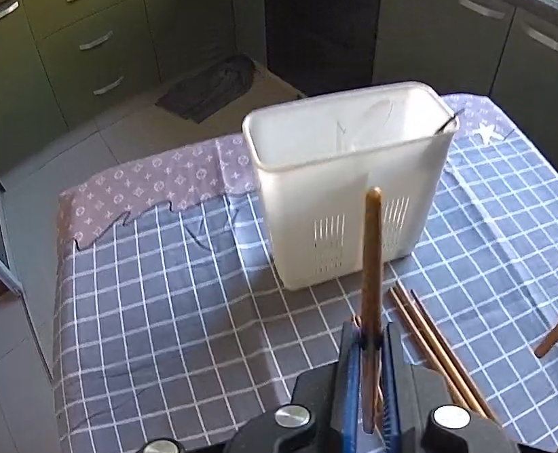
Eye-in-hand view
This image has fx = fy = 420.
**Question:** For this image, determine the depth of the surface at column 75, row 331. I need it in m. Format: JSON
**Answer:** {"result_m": 0.371}

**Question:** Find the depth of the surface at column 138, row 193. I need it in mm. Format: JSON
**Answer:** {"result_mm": 475}

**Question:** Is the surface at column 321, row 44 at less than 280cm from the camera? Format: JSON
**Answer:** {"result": true}

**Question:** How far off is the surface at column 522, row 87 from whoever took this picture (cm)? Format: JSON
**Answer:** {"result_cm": 80.1}

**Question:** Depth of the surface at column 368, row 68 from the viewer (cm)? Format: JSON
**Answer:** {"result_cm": 124.1}

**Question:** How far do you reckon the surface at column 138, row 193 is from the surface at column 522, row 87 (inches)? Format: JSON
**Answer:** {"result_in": 32.8}

